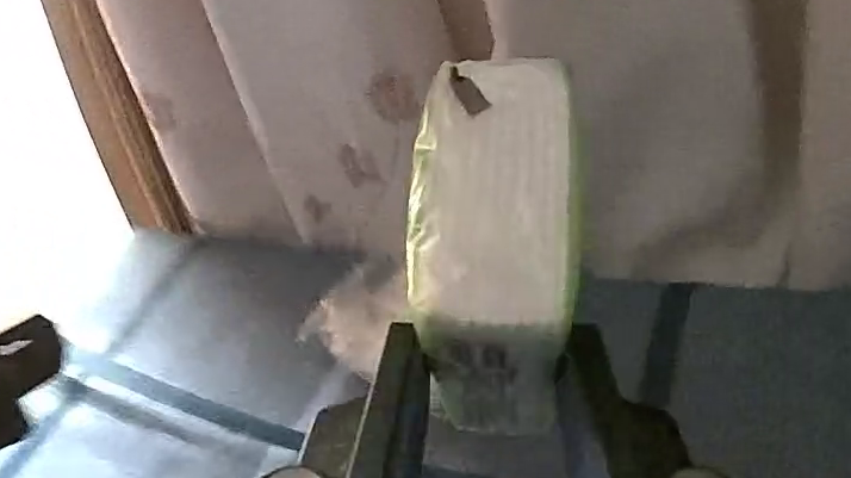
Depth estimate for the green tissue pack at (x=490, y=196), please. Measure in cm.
Looks like 11.0 centimetres.

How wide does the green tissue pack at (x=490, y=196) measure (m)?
I'd estimate 0.026 metres.

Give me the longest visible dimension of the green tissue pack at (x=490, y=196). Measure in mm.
It measures roughly 64 millimetres.

